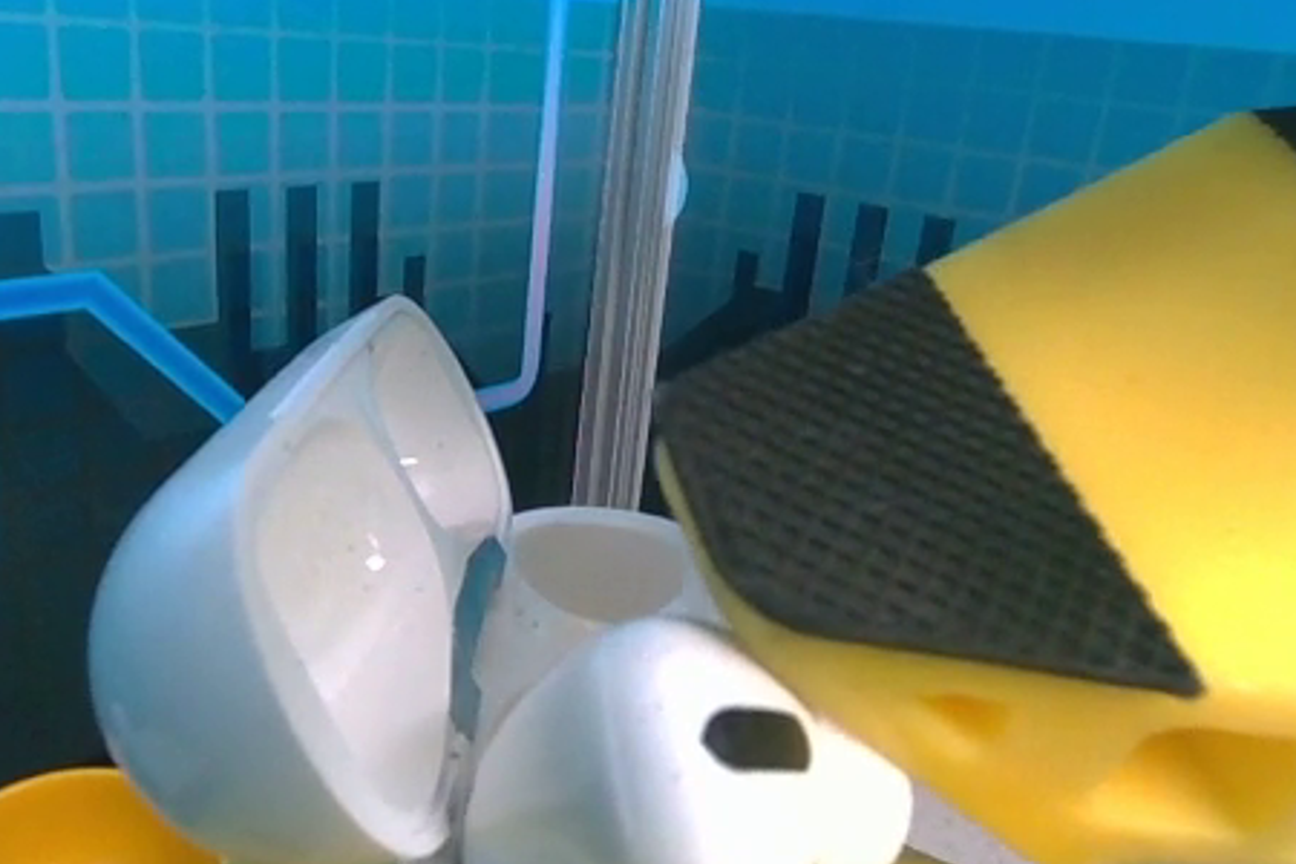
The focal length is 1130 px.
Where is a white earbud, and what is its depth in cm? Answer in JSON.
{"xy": [660, 796], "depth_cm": 5.4}
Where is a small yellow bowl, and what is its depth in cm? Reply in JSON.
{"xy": [64, 848], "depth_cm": 44.8}
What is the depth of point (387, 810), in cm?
6.3
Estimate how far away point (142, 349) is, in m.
0.54
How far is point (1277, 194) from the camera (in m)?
0.07
